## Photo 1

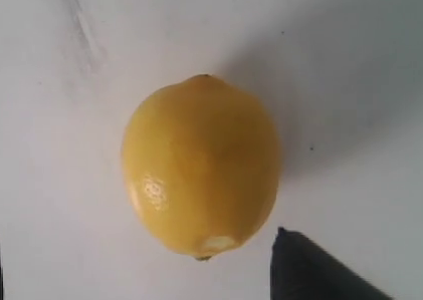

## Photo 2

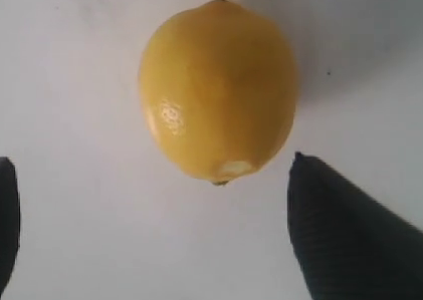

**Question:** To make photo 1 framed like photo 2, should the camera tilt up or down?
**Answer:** Down.

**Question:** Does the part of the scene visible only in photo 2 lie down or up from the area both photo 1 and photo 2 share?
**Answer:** Down.

